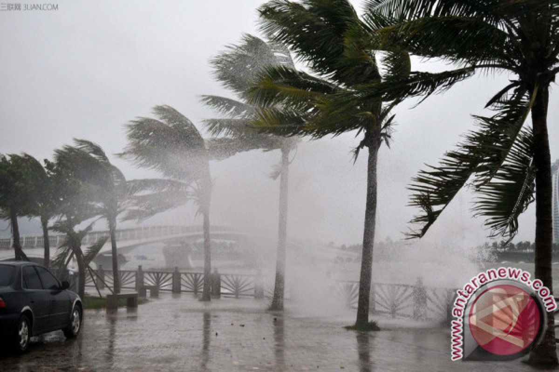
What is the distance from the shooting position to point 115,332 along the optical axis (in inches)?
506

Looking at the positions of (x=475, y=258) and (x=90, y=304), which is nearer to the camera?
(x=90, y=304)

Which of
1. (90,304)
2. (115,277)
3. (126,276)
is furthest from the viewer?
(126,276)

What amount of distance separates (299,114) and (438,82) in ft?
19.0

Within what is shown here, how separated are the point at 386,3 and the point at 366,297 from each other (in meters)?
8.00

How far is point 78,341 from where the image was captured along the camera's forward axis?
1142 cm

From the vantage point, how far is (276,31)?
13.2 meters

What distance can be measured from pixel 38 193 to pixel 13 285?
47.9 ft

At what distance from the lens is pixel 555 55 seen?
9.20 m

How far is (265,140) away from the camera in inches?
809

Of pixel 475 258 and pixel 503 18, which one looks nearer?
pixel 503 18

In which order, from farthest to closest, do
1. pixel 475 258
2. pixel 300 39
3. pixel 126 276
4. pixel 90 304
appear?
pixel 475 258, pixel 126 276, pixel 90 304, pixel 300 39

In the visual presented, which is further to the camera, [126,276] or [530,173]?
[126,276]

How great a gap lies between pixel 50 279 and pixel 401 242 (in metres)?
44.8

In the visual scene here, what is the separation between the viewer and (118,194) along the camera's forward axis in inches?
1013

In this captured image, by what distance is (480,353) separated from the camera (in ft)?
30.6

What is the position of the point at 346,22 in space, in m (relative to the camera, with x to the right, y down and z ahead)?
(1.50, -3.68, 12.46)

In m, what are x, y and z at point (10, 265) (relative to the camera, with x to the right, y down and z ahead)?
(-4.82, 1.42, 9.95)

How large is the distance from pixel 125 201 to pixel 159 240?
3229 centimetres

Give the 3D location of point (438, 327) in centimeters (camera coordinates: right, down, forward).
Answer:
(446, 396, 1558)

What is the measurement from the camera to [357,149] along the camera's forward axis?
48.2 feet

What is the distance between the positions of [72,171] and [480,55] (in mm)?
19531

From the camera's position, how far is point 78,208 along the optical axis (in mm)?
22969
